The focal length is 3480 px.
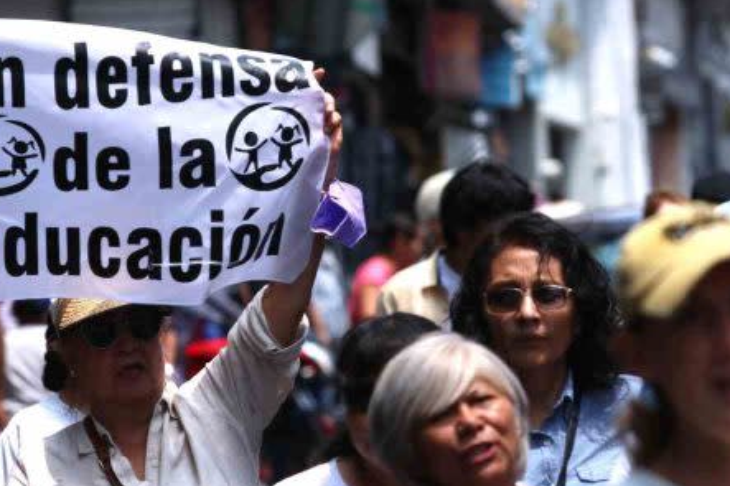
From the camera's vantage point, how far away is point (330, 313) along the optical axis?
2207cm

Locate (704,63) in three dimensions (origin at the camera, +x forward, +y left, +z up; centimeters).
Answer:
(6399, -625, 331)

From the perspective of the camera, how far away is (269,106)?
884 cm

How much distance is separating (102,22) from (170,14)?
0.69m

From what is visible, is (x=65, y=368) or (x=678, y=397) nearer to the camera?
(x=678, y=397)

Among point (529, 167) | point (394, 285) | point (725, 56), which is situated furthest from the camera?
point (725, 56)

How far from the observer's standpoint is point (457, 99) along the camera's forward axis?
127ft

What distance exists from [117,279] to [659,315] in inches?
142

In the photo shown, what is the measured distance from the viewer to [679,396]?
5.11 meters

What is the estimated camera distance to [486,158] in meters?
12.0

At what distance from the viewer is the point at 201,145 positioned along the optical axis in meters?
8.78

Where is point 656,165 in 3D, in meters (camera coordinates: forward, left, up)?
(61.86, -5.19, 1.38)

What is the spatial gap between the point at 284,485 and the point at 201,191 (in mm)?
1341

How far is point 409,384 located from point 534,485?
179cm

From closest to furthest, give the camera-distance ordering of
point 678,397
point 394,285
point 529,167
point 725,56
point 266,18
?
point 678,397 → point 394,285 → point 266,18 → point 529,167 → point 725,56

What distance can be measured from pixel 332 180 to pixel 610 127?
43709 mm

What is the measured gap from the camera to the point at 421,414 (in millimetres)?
5761

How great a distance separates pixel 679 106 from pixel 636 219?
41.2 m

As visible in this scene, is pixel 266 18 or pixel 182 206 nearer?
pixel 182 206

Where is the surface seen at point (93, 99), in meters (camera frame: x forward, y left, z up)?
(8.66, 0.68, 0.36)

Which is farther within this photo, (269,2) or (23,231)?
(269,2)

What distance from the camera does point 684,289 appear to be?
16.3 feet

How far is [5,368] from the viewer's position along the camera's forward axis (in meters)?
13.6
